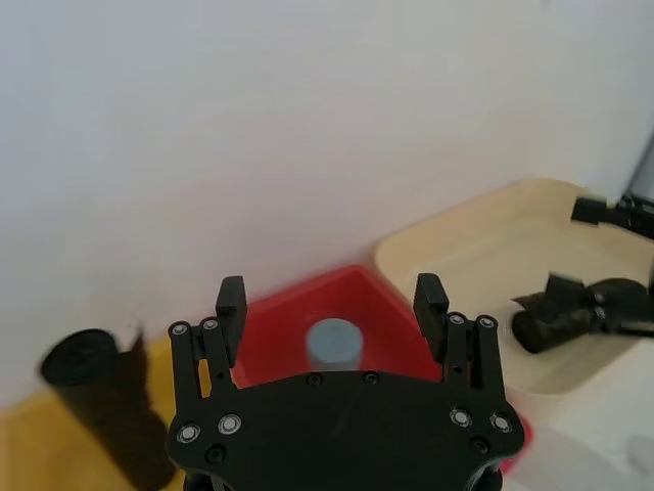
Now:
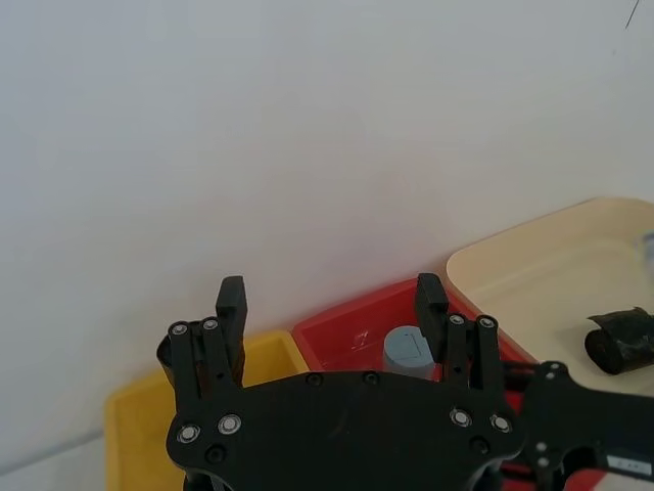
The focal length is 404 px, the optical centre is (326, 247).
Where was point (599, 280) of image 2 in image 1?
[525, 260]
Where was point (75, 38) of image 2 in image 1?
out of view
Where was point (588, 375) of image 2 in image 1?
[512, 355]
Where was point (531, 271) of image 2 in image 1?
[461, 254]
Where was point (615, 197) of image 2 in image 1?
[539, 178]
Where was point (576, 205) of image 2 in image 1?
[503, 186]
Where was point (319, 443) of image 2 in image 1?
on the gripper
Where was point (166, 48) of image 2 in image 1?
out of view
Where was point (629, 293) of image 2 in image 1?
[552, 271]
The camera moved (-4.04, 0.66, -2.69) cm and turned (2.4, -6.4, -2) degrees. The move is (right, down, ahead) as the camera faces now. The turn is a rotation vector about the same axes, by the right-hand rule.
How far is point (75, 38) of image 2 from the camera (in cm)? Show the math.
In image 1: out of view, so can't triangulate
Depth ≈ 24.8 cm
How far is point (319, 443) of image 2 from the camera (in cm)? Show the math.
In image 1: it moves with the camera, so can't triangulate
Depth ≈ 9.6 cm
